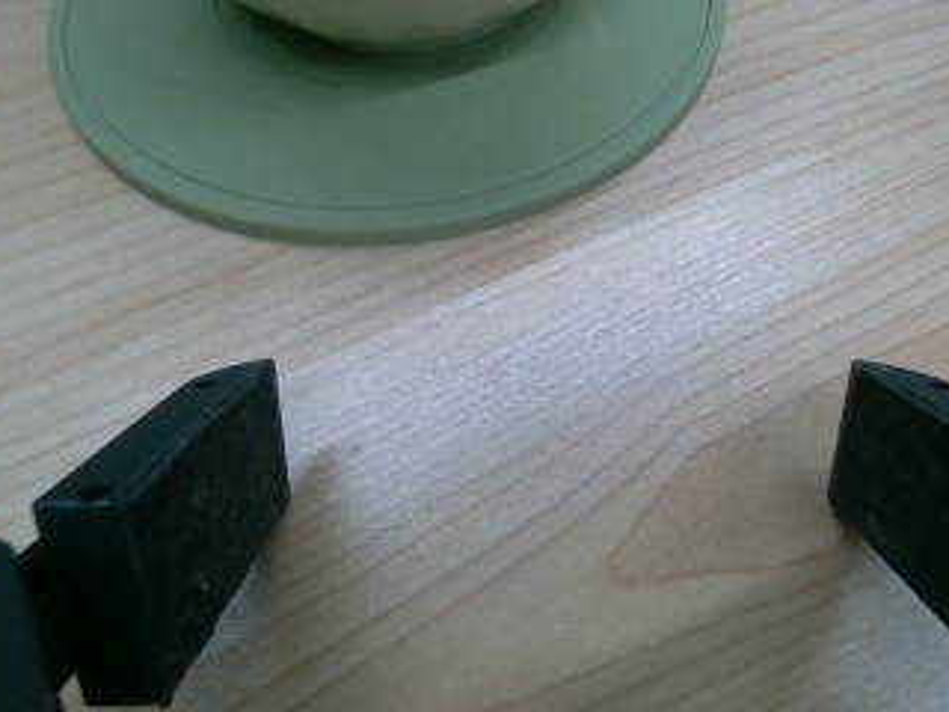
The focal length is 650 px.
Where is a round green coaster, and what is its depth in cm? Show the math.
Location: (301, 140)
Opposite edges: (72, 121), (677, 121)
Apparent span = 677 - 72 = 605 px
True span ≈ 12.7 cm
Distance = focal length × true span / apparent span = 650 × 12.7 / 605 = 13.6 cm
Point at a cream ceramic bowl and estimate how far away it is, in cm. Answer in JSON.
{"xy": [392, 34], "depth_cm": 12.5}
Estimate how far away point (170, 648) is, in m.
0.06
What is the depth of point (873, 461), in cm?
8.0
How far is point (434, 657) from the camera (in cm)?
8.9
